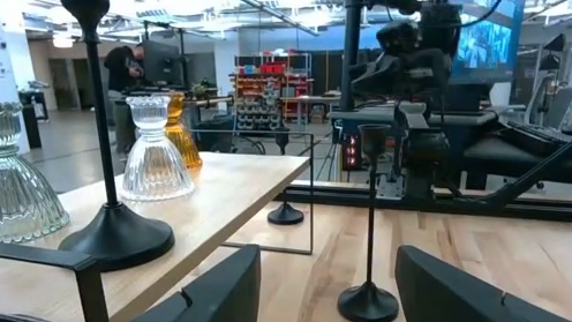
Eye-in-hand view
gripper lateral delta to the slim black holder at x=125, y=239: left 121 mm
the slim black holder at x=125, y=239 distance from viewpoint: 241 mm
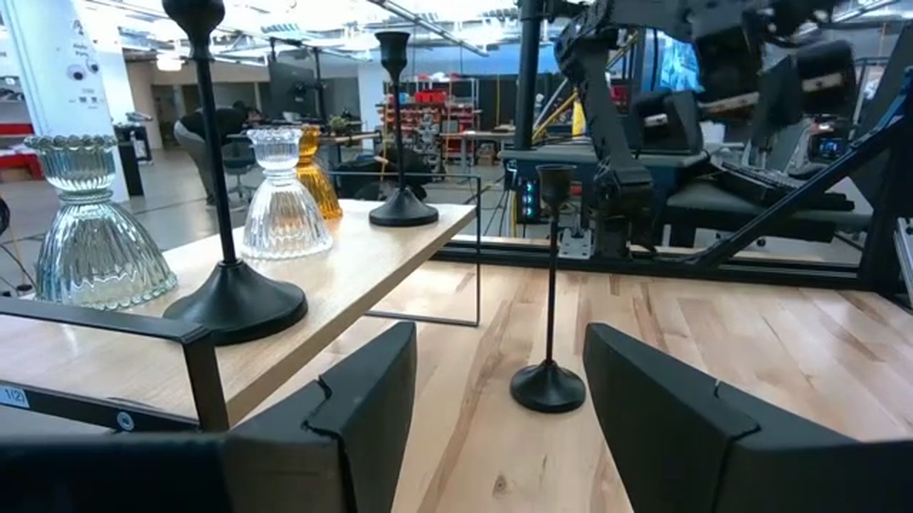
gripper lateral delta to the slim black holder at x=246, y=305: left 124 mm
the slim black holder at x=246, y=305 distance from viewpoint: 243 mm
